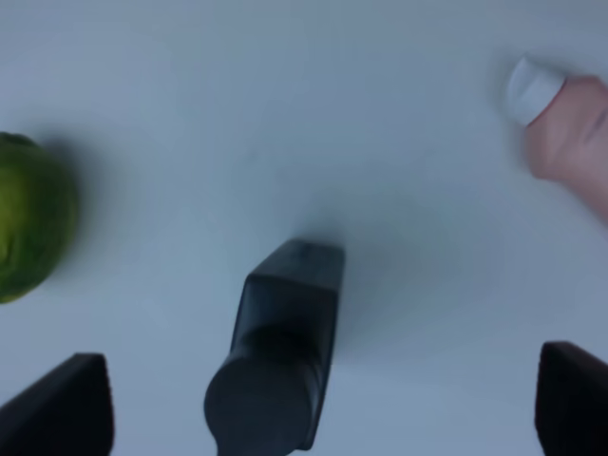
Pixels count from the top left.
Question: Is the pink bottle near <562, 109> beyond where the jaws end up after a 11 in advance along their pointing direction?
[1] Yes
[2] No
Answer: 2

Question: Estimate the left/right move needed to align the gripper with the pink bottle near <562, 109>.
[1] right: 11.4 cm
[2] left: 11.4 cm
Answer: 1

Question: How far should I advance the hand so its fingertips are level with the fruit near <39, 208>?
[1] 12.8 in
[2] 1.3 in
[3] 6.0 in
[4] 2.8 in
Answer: 3

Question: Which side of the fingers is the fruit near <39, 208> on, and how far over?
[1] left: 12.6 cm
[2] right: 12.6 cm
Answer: 1

